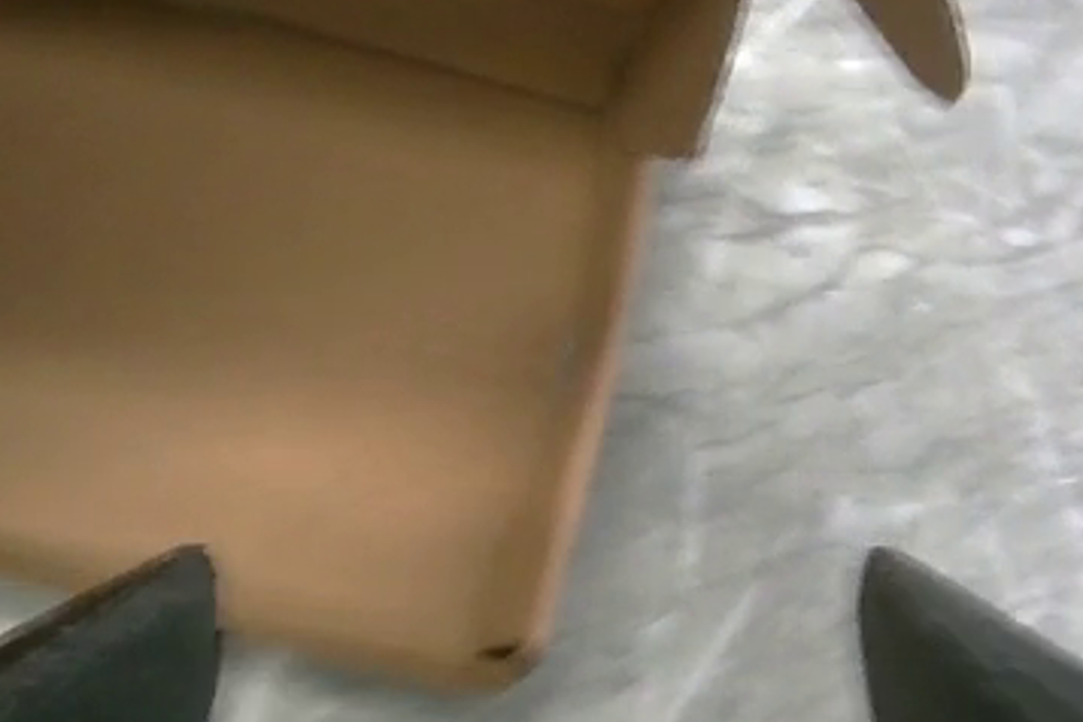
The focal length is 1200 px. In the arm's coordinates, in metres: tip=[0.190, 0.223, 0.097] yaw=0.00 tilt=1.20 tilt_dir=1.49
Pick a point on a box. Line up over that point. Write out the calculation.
Box: pixel (134, 122)
Spot straight below the gripper: (463, 669)
Gap right in the picture: about -0.074 m
Gap up in the picture: about 0.113 m
Picture right, in the arm's axes = (cos(yaw), sin(yaw)) = (cos(0.00), sin(0.00)) = (1.000, 0.000)
Picture up, in the arm's axes = (-sin(yaw), cos(yaw)) = (0.000, 1.000)
Move = gap right * picture right + gap up * picture up = -0.074 * (1.000, 0.000) + 0.113 * (0.000, 1.000) = (-0.074, 0.113) m
Goal = tip + move = (0.190, 0.223) + (-0.074, 0.113) = (0.116, 0.336) m
Distance to move = sqrt((-0.074)^2 + 0.113^2) = 0.135 m
Already lined up (within 0.02 m)? 0.135 >= 0.02, so no
